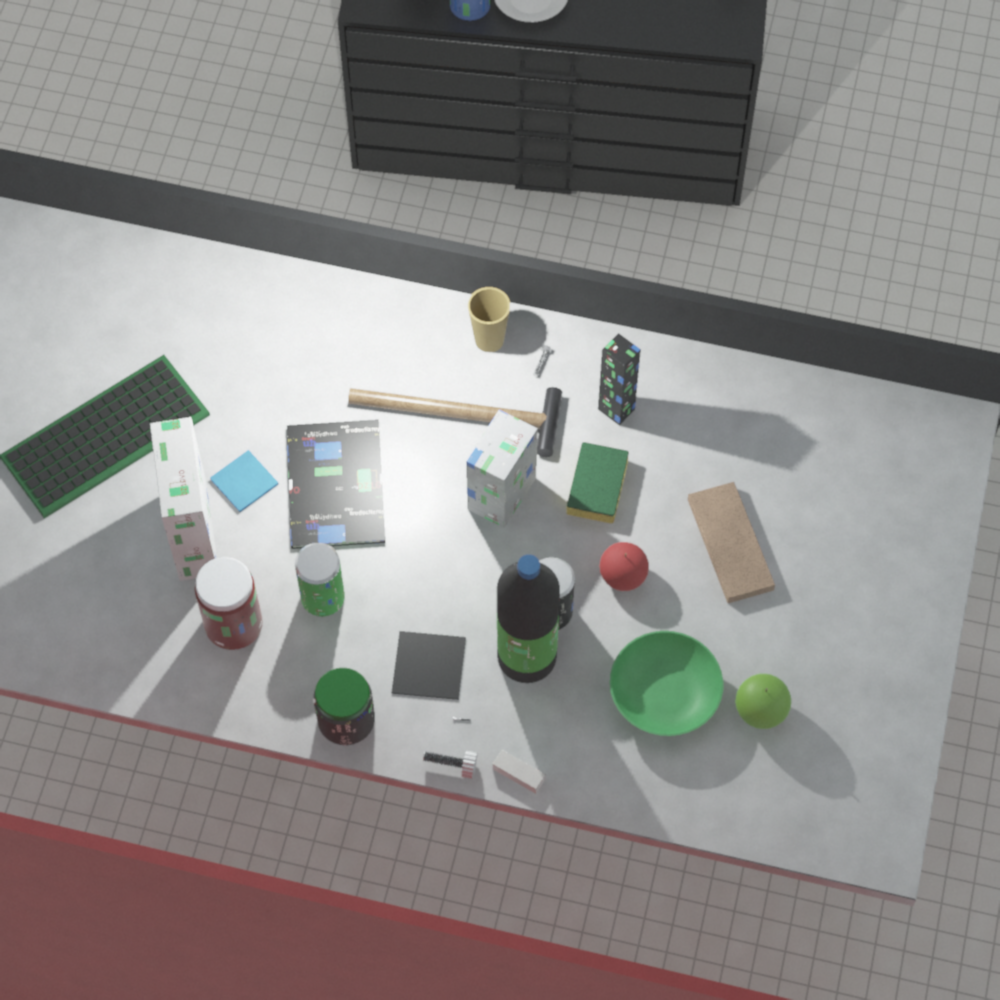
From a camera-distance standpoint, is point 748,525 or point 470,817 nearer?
point 748,525

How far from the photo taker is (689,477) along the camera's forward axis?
363.6cm

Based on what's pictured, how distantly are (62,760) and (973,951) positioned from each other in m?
1.683

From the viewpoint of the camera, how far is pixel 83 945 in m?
3.587

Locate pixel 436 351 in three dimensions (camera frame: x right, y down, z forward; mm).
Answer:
(-100, -233, 3738)

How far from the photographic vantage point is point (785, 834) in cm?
337.6

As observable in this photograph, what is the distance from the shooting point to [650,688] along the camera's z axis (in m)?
3.473

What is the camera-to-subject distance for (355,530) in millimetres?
3585

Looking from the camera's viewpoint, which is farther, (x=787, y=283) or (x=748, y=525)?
(x=787, y=283)

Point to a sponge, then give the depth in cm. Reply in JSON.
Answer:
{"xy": [597, 482], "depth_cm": 359.7}

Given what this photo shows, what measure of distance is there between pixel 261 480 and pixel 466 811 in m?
0.979

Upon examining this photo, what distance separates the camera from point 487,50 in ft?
14.960

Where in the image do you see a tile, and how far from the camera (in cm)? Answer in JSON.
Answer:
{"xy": [428, 665], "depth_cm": 349.1}

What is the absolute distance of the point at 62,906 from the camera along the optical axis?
3.415m

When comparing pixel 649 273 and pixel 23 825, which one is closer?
pixel 23 825

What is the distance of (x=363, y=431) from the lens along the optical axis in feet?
12.014

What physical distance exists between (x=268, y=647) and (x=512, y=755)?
1.313 ft

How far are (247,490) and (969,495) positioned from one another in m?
1.096

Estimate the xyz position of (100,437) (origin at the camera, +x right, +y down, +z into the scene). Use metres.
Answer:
(-0.612, -0.096, 3.654)
